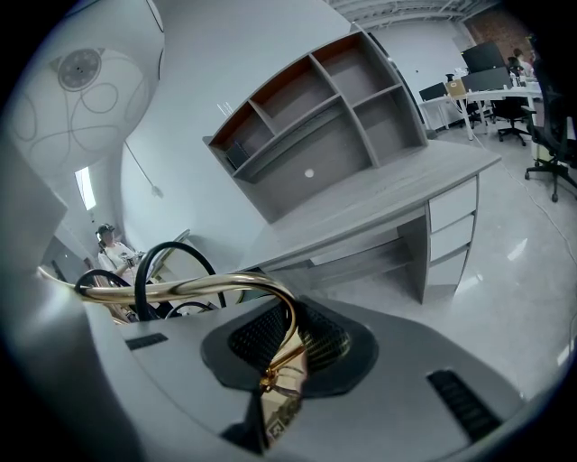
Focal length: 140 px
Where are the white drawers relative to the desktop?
They're under the right end of the desktop.

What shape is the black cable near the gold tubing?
It curves up into a rounded loop.

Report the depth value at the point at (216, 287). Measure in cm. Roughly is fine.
8

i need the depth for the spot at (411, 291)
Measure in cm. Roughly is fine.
59

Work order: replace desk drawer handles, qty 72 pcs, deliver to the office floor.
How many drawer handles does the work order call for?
72 pcs

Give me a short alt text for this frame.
Fisheye wrist view of an office desk

